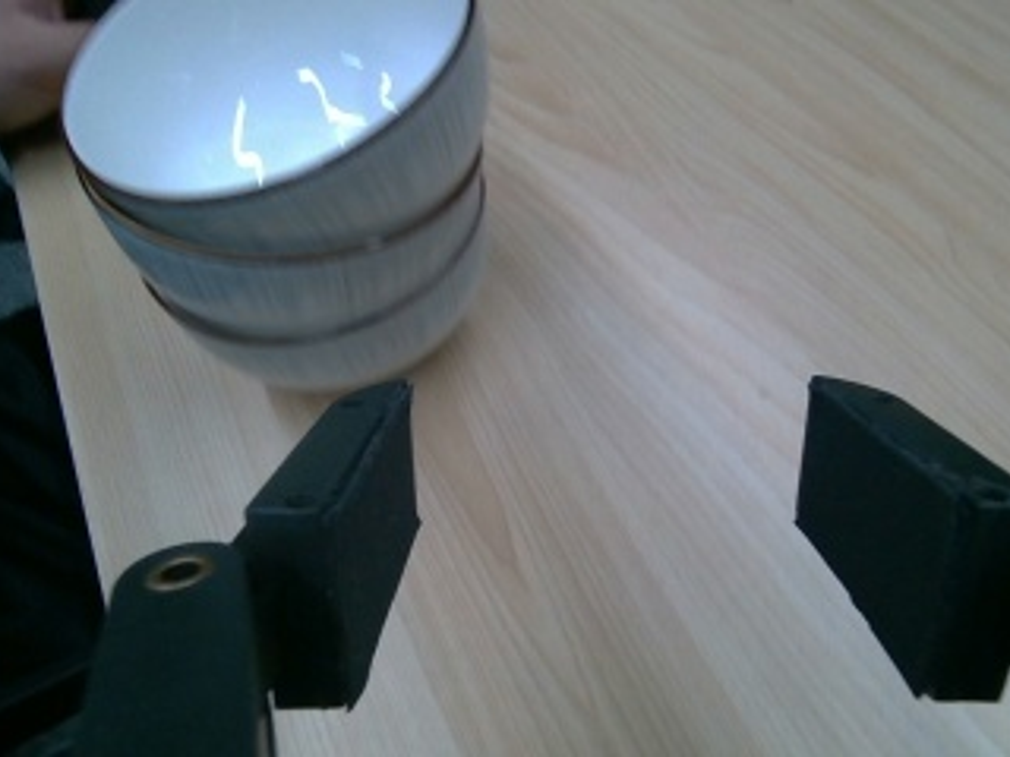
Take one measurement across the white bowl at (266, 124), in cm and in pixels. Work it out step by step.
Physical size ≈ 10.6 cm
Edge pixels: (67, 126), (481, 126)
Size in pixels = 481 − 67 = 414 px
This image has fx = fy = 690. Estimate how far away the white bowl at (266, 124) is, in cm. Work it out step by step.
Depth = focal length × physical size ÷ size in pixels = 690 × 10.6 ÷ 414 = 17.7 cm
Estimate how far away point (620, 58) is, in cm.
36.7
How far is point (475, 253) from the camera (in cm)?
22.7
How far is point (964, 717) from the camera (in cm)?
20.0
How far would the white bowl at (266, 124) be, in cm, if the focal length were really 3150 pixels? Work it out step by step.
Depth = focal length × physical size ÷ size in pixels = 3150 × 10.6 ÷ 414 = 80.7 cm
